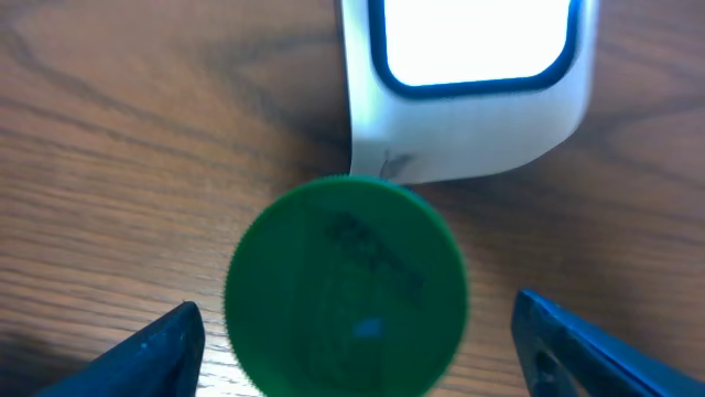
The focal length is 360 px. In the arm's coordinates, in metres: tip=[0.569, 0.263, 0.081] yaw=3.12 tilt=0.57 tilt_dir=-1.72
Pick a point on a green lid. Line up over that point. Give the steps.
Green lid: pixel (346, 299)
Spot straight below the gripper: (348, 327)
Gap right in the image ≈ 0.000 m
Gap up in the image ≈ 0.007 m
Image right, in the arm's axes = (cos(yaw), sin(yaw)) = (cos(3.12), sin(3.12)) = (-1.000, 0.022)
Image up, in the arm's axes = (-sin(yaw), cos(yaw)) = (-0.022, -1.000)
Move = gap right × image right + gap up × image up = 0.000 × (-1.000, 0.022) + 0.007 × (-0.022, -1.000) = (0.000, -0.007) m
New position = tip + move = (0.569, 0.263) + (0.000, -0.007) = (0.569, 0.256) m
Length of the move = √(0.000² + (-0.007)²) = 0.007 m
Lined up before moving (within 0.02 m)? 0.007 < 0.02, so yes
